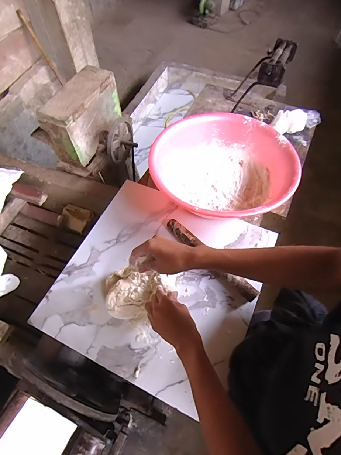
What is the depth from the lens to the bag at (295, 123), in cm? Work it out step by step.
Edge pixels: (270, 123), (321, 119)
Actual size across the view ≈ 17.9 cm
Apparent size = sqrt((321 - 270)^2 + (123 - 119)^2) = 51 px
Focal length ≈ 270 px
Depth = focal length * actual size / apparent size = 270 * 17.9 / 51 = 94.8 cm
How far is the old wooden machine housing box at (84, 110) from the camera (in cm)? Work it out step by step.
Edge pixels: (52, 145), (116, 84)
Actual size across the view ≈ 37.2 cm
Apparent size = sqrt((116 - 52)^2 + (145 - 84)^2) = 88 px
Depth = focal length * actual size / apparent size = 270 * 37.2 / 88 = 114.1 cm
